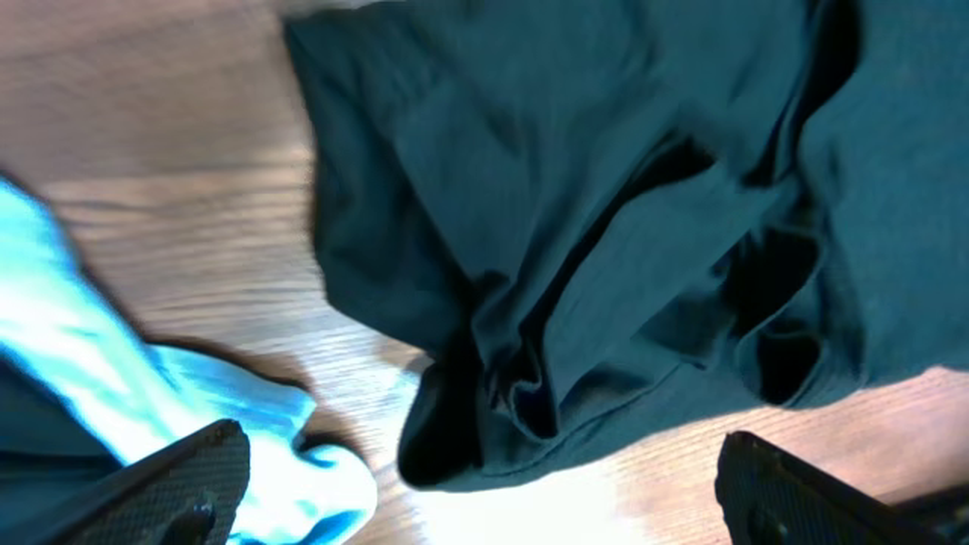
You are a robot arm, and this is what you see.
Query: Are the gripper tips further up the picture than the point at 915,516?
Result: Yep.
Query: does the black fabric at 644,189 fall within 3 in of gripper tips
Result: Nope.
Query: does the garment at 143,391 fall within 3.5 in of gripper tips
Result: Nope.
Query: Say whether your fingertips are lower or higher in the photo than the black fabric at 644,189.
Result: Lower.
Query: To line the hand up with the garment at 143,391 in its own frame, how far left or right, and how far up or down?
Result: Left: 5.6 in / down: 2.4 in.
